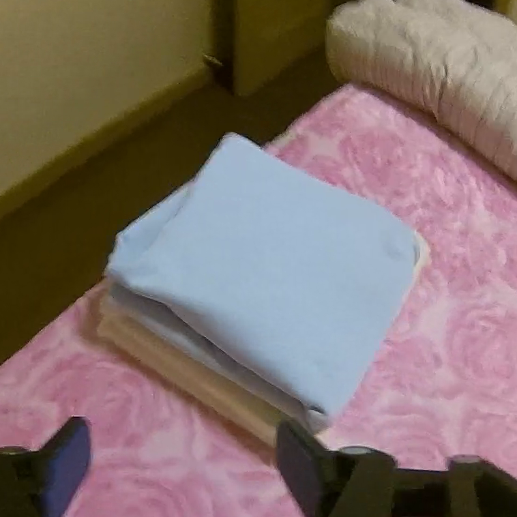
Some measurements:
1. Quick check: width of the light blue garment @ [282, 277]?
~24.0 centimetres
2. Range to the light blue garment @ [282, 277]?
~42.8 centimetres
